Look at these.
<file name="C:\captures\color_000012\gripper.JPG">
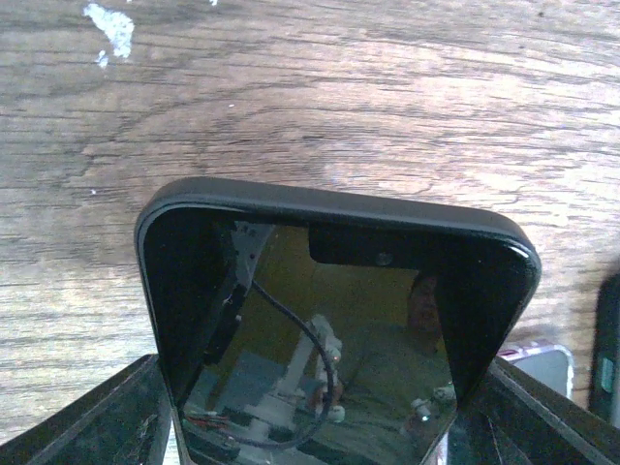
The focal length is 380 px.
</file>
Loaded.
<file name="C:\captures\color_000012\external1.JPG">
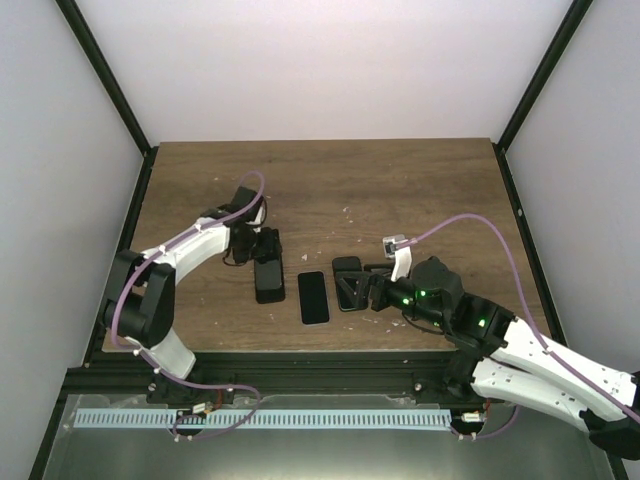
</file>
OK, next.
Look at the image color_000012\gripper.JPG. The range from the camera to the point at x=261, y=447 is 100mm.
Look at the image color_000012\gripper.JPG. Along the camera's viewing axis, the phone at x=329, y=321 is 82mm out.
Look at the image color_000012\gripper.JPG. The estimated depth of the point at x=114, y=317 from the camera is 131mm.
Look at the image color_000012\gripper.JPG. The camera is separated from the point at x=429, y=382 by 88mm.
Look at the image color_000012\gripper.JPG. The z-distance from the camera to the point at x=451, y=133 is 153mm.
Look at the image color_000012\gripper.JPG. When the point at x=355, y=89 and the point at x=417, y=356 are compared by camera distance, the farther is the point at x=355, y=89.
